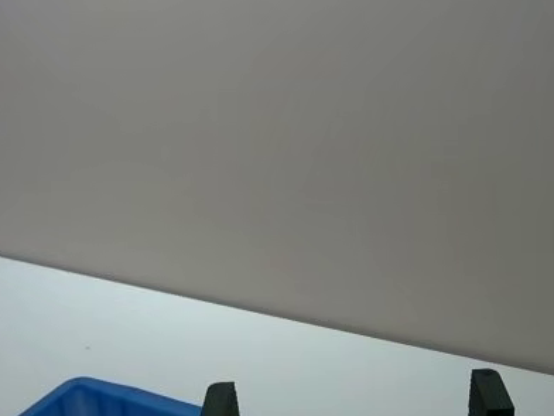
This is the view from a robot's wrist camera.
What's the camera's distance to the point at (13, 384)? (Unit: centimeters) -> Maybe 56.1cm.
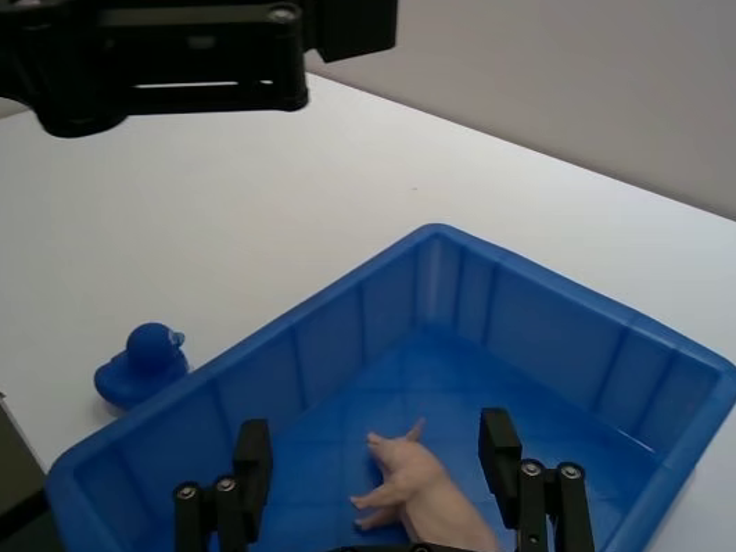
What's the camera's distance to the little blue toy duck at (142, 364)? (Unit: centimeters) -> Maybe 30.6cm.
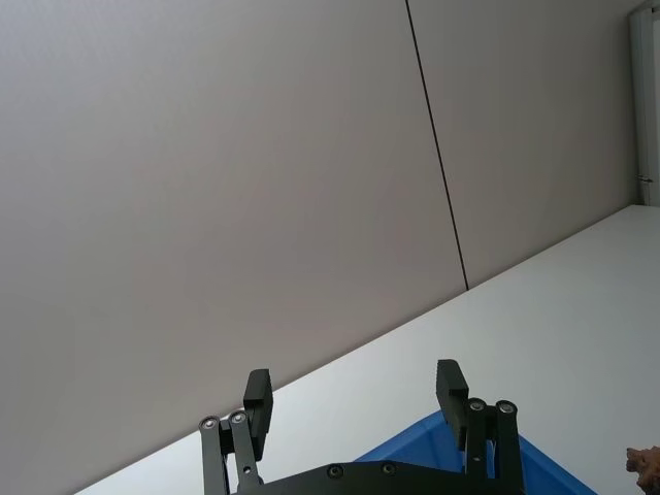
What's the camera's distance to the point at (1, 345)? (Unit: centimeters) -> Maybe 44.0cm.
